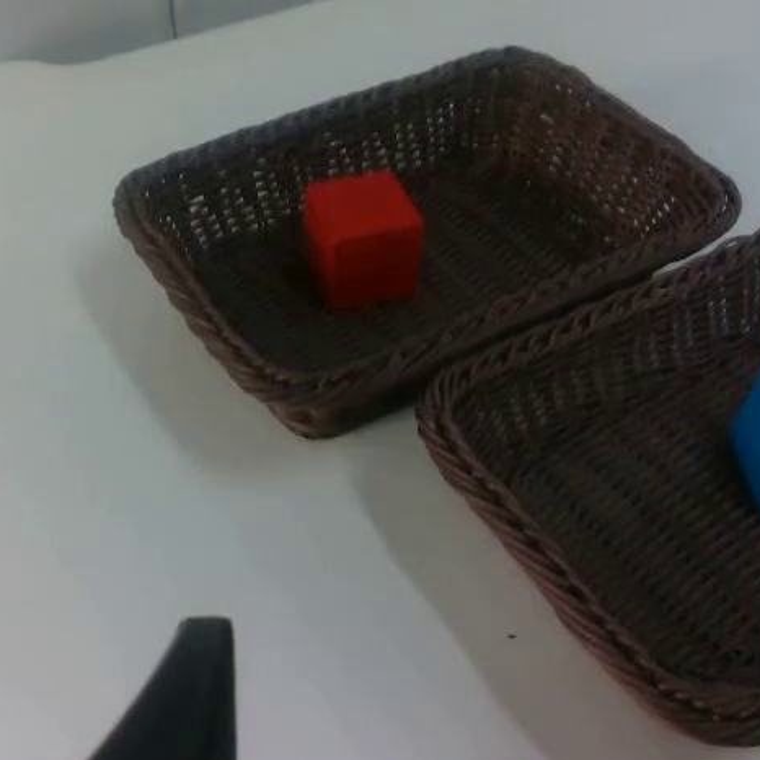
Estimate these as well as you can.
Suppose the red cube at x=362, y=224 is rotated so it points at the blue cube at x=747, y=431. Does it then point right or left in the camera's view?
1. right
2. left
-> 1
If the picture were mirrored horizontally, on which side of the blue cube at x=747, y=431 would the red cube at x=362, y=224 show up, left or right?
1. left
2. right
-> 2
